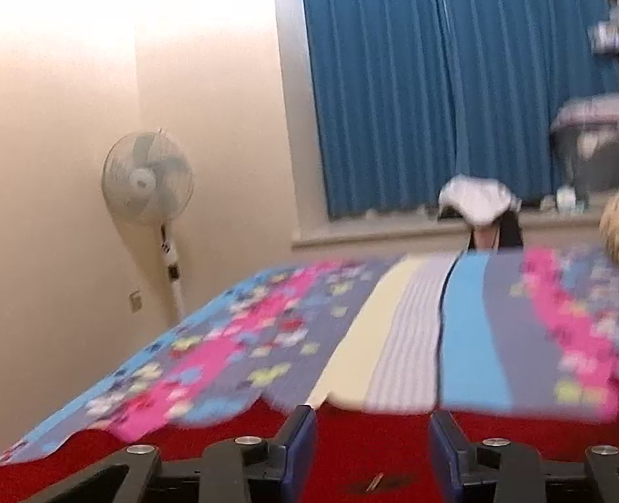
The depth at the blue curtain at x=458, y=80 is 2.57 metres.
The flowered spread at x=510, y=323 has a depth from the camera of 0.92 metres.
The image puts the standing fan at x=148, y=185 at a depth of 2.05 metres.
The small dark emblem at x=378, y=482 is at a depth of 0.45 metres.
The point at x=92, y=149 has a depth from the camera of 2.03 metres.
The vector from the standing fan at x=148, y=185 to the point at x=92, y=149 has a length of 0.33 metres.
The image puts the point at x=45, y=137 at a depth of 1.74 metres.
